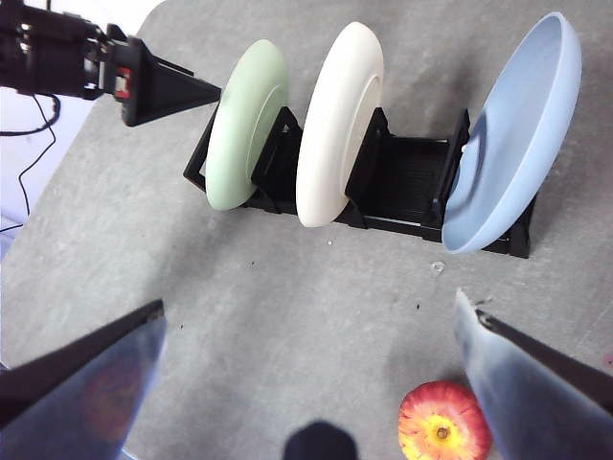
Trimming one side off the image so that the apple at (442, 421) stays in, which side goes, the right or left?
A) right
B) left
B
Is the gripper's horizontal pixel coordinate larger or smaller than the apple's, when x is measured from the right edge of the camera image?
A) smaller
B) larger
B
